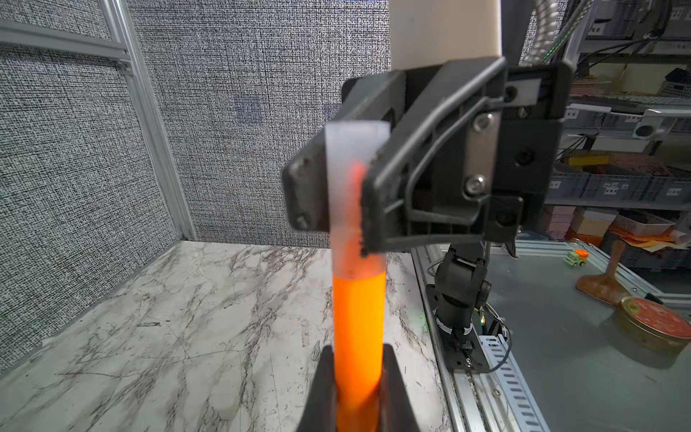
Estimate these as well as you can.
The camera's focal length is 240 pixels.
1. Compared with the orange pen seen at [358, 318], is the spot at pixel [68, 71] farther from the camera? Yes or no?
yes
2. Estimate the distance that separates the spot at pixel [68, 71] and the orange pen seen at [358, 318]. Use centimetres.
approximately 80.5 cm
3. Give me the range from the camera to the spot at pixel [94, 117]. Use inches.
approximately 21.9 in
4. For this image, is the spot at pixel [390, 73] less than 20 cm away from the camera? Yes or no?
yes
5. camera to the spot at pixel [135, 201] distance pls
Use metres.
approximately 0.655 m
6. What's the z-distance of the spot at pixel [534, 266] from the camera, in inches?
approximately 26.1 in
